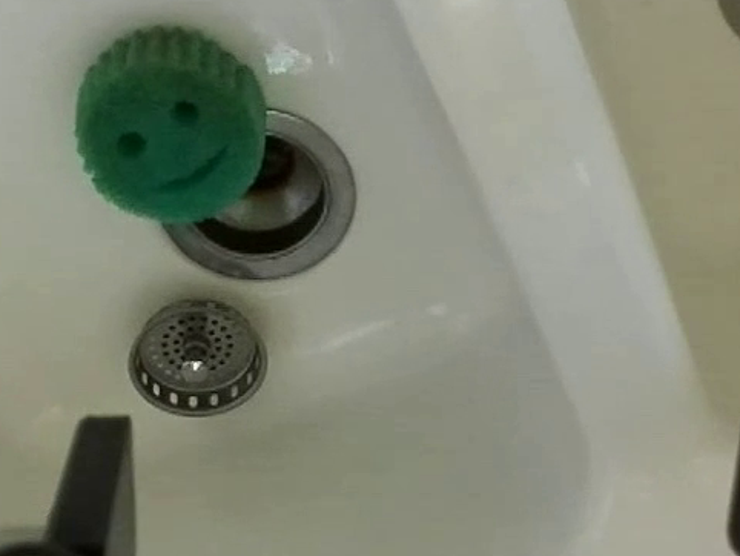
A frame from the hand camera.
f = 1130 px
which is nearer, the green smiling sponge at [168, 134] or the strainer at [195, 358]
The green smiling sponge is nearer the lens.

